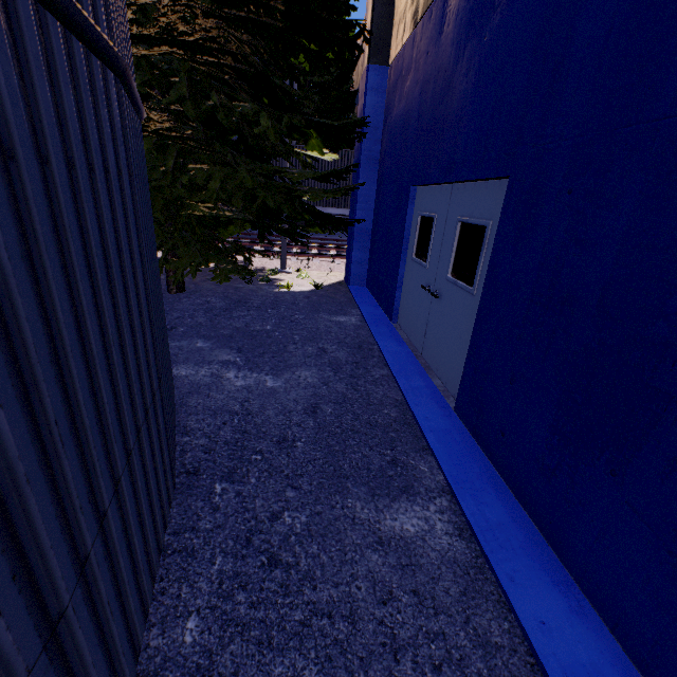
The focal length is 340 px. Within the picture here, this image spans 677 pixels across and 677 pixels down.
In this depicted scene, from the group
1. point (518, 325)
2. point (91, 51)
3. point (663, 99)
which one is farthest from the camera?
point (518, 325)

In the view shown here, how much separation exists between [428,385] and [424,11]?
19.4 feet

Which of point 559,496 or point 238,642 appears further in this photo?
point 559,496

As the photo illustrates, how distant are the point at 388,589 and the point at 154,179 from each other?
5750 millimetres

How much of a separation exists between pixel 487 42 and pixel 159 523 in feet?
17.1

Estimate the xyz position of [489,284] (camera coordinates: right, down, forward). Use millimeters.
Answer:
(1476, -533, 3314)

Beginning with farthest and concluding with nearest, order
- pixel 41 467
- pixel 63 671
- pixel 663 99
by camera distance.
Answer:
1. pixel 663 99
2. pixel 63 671
3. pixel 41 467

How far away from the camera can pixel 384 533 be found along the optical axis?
2484 millimetres

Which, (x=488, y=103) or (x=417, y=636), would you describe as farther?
(x=488, y=103)

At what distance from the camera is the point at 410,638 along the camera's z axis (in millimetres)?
1896

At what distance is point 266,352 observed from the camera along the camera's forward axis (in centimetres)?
516

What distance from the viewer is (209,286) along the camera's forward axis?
8.48 meters

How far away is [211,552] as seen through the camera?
89.0 inches

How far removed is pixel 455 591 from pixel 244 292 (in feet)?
23.8

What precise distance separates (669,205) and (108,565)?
10.2ft

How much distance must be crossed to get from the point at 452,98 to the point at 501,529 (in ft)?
15.7

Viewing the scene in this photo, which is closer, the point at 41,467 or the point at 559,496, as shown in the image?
the point at 41,467

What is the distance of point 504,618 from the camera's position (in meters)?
2.03

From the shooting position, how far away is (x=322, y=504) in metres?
2.69

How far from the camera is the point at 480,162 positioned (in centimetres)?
354

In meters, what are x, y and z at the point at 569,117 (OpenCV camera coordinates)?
(1.62, -1.55, 2.37)

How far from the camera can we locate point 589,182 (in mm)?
2189

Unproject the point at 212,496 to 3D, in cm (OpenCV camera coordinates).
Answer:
(-100, 125, 267)
